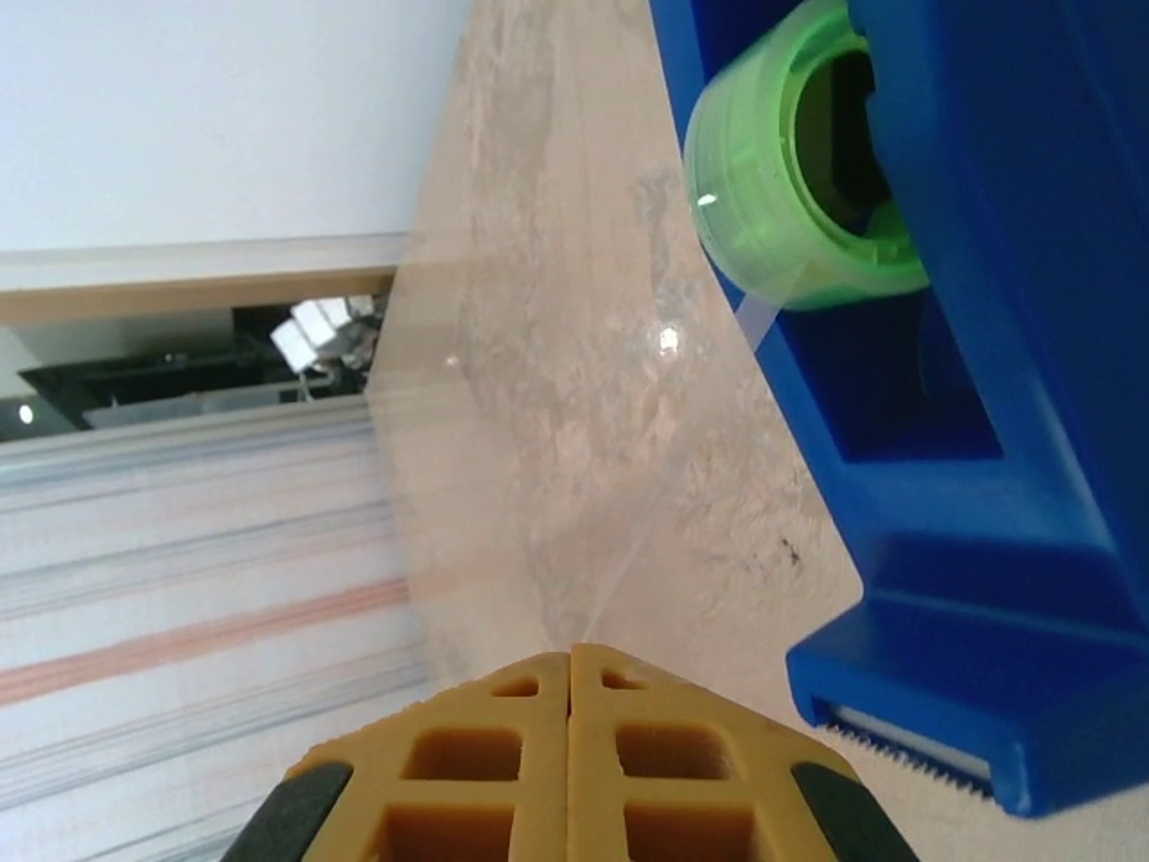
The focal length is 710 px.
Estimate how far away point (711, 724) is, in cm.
7.1
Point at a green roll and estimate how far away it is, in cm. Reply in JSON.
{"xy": [799, 223], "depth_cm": 9.3}
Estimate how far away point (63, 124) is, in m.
0.46
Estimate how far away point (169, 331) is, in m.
3.48
